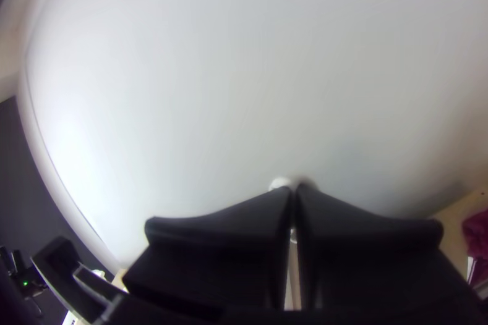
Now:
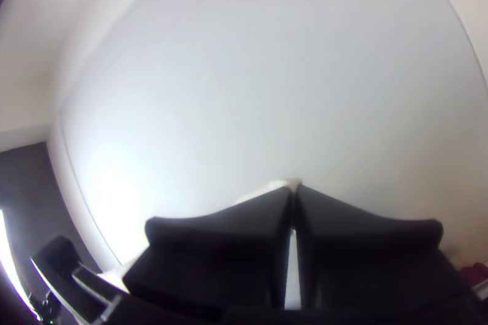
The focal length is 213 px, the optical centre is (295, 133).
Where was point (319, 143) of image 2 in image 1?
out of view
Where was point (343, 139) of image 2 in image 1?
out of view
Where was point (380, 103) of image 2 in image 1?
out of view
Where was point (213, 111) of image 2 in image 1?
out of view
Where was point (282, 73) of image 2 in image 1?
out of view
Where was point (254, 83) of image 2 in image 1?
out of view
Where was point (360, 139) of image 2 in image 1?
out of view
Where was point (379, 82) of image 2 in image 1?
out of view
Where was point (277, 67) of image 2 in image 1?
out of view
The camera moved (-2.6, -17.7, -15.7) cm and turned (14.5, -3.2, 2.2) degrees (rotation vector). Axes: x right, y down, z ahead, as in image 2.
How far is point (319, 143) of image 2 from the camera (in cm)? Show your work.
Same point in image 1: out of view, so can't triangulate
Depth ≈ 36.2 cm
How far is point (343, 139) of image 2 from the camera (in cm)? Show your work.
Same point in image 1: out of view, so can't triangulate
Depth ≈ 35.9 cm
